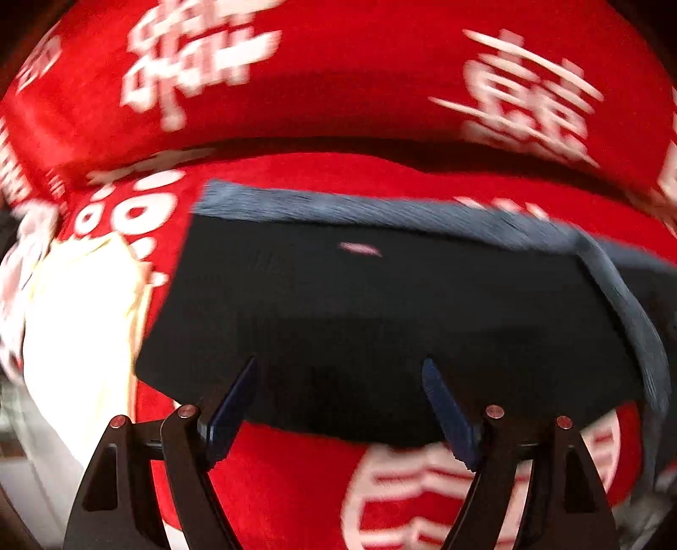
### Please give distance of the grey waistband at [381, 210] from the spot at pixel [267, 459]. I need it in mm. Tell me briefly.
That's roughly 193 millimeters.

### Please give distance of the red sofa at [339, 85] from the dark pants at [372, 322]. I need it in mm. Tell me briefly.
That's roughly 192 millimeters.

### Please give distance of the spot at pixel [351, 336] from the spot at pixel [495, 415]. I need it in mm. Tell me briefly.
That's roughly 109 millimeters.

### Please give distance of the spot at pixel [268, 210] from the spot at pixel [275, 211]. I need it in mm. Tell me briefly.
That's roughly 5 millimeters.

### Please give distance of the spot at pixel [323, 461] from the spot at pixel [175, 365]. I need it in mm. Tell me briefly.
That's roughly 122 millimeters.

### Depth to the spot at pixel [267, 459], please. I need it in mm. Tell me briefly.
The depth is 149 millimeters.

